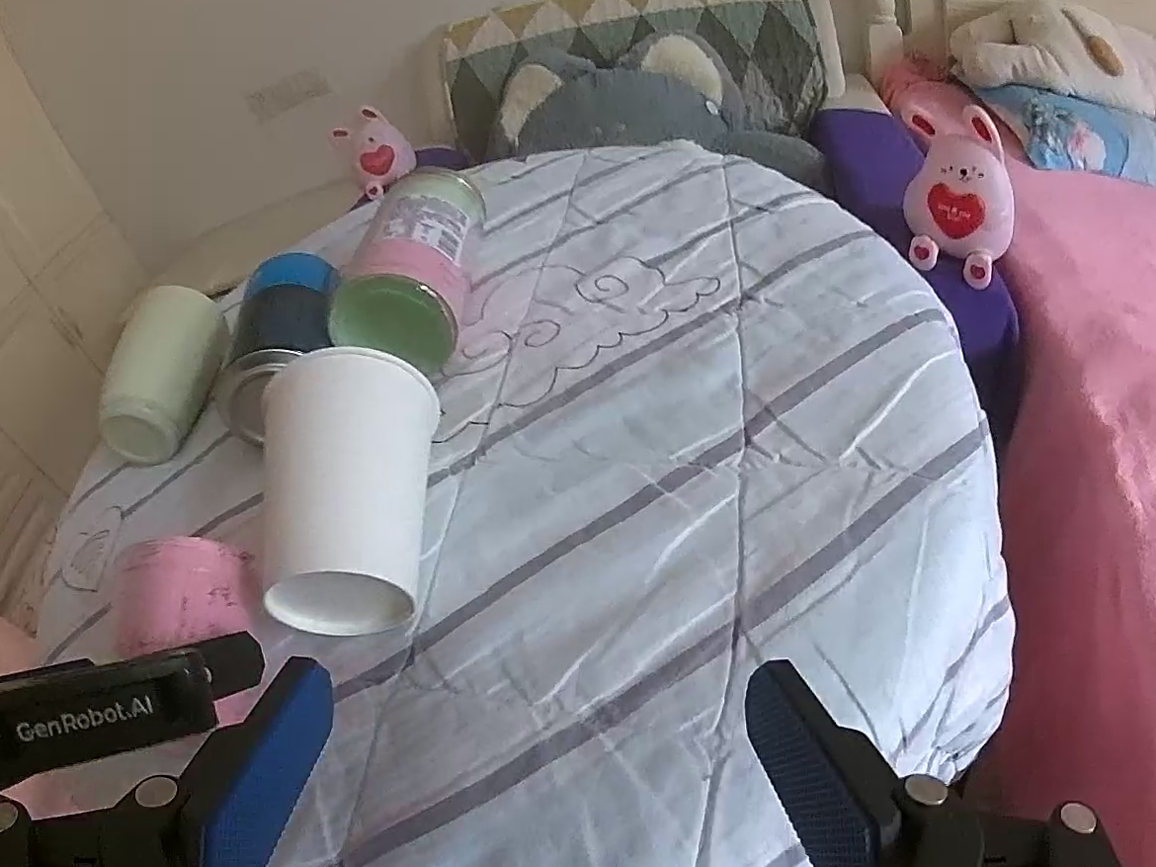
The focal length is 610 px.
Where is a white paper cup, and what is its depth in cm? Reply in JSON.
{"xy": [352, 416], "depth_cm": 20.0}
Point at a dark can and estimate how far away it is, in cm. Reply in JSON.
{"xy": [281, 322], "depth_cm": 27.2}
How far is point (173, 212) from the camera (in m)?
1.51
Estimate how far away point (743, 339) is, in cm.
24.7
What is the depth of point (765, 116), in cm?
76.7
